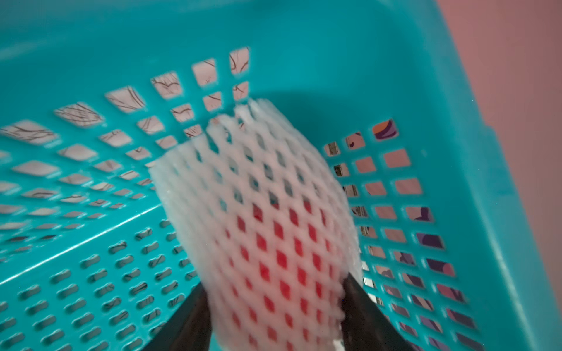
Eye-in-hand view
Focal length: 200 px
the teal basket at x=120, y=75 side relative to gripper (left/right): Left.
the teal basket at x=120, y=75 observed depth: 4.6 centimetres.
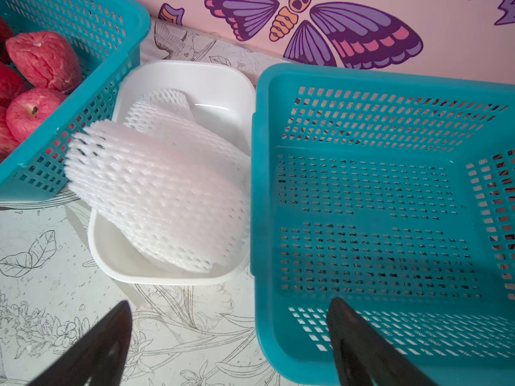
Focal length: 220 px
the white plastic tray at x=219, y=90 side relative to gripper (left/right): Left.
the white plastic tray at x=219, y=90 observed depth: 30.1 centimetres.
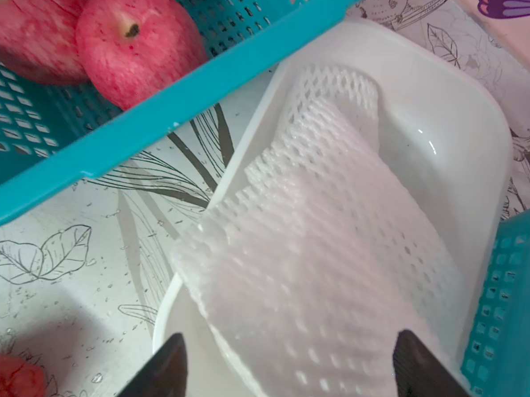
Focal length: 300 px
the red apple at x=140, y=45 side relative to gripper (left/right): Left.
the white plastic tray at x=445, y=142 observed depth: 24.0 centimetres.
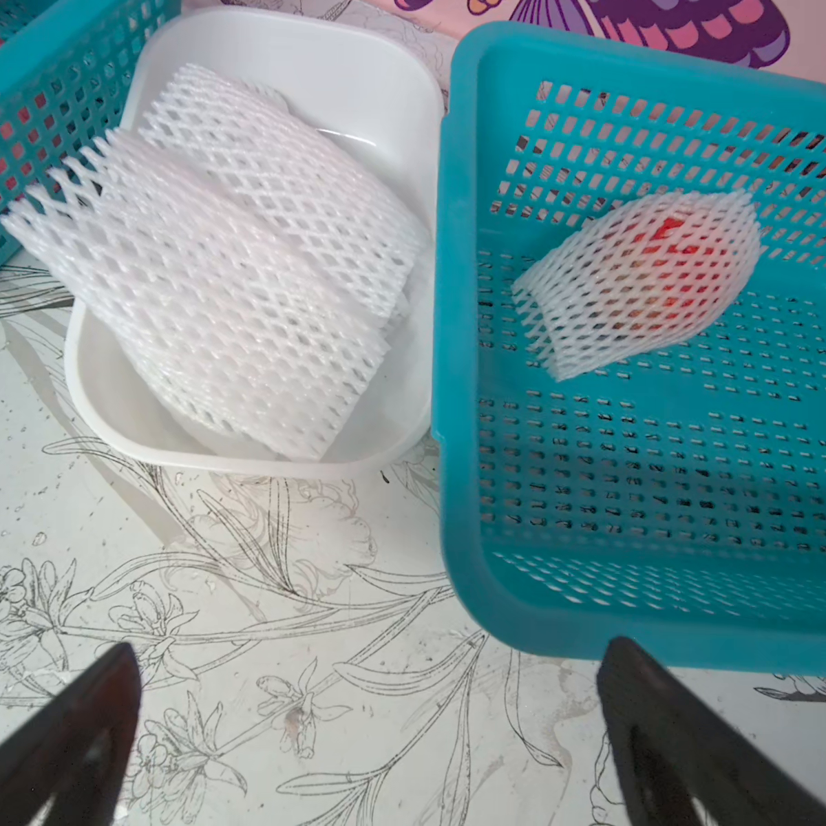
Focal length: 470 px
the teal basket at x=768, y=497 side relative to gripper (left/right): Right.
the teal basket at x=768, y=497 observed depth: 28.7 centimetres.
